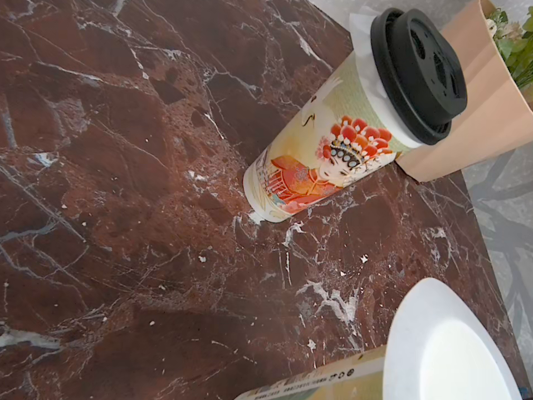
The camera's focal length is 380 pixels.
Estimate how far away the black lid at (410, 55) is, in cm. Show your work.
Real size ≈ 8.1 cm
Edges: (385, 11), (450, 124)
Size in pixels = √((450 − 385)² + (124 − 11)²) = 130 px
Distance = focal length × real size / size in pixels = 380 × 8.1 / 130 = 23.7 cm
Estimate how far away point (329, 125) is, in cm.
27.2
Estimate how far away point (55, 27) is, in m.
0.285
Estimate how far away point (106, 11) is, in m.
0.320
